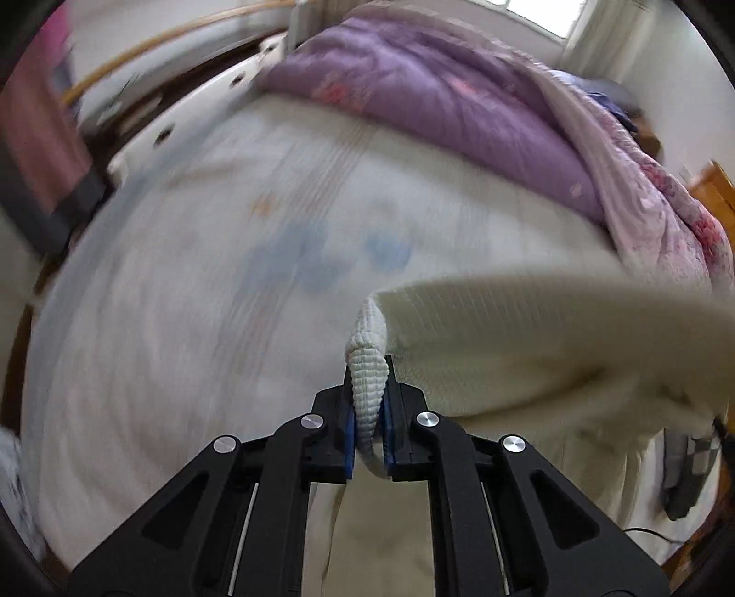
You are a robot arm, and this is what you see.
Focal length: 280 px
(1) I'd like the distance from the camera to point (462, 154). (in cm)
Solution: I'd estimate 42.7 cm.
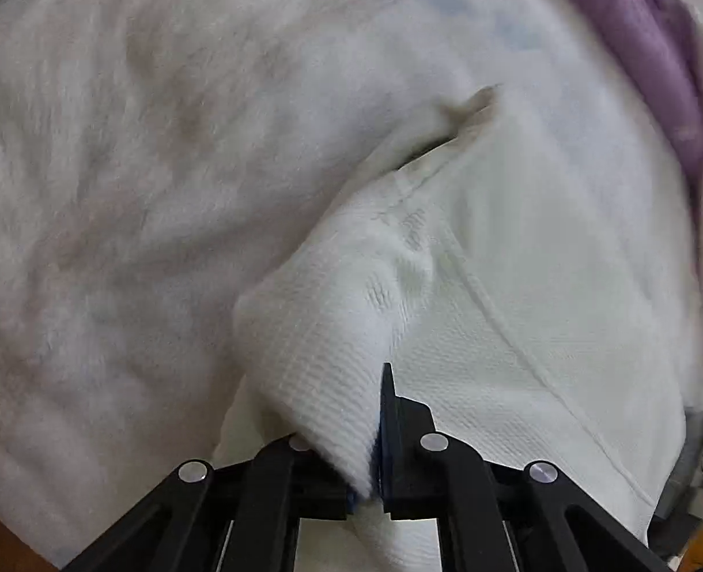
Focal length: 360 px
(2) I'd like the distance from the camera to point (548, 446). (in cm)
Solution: I'd estimate 22.9 cm.
